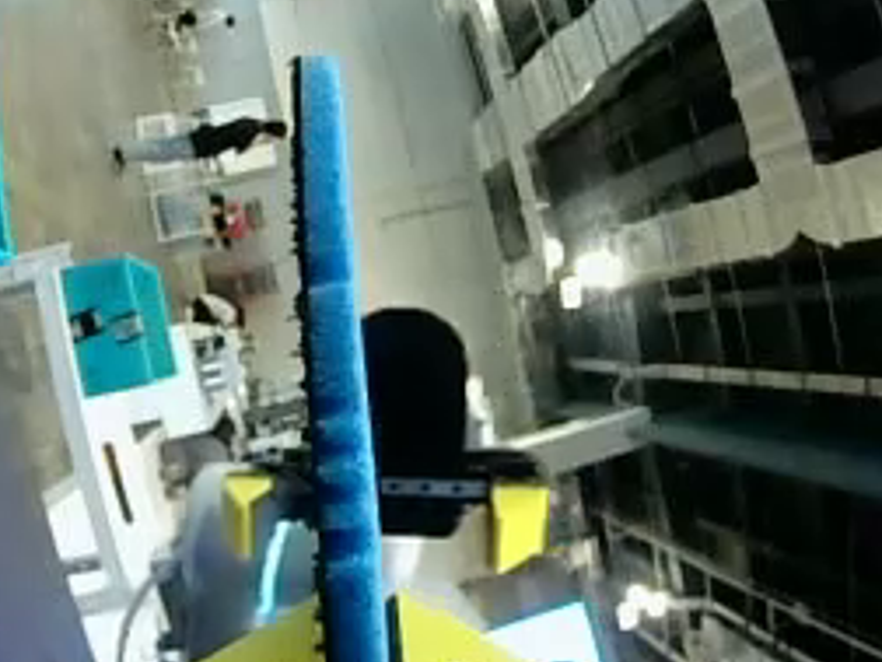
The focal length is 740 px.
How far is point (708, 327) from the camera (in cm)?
718.7
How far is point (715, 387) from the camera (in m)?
7.098
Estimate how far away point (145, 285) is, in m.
1.649
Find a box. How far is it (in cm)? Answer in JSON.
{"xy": [113, 295], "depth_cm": 150.0}
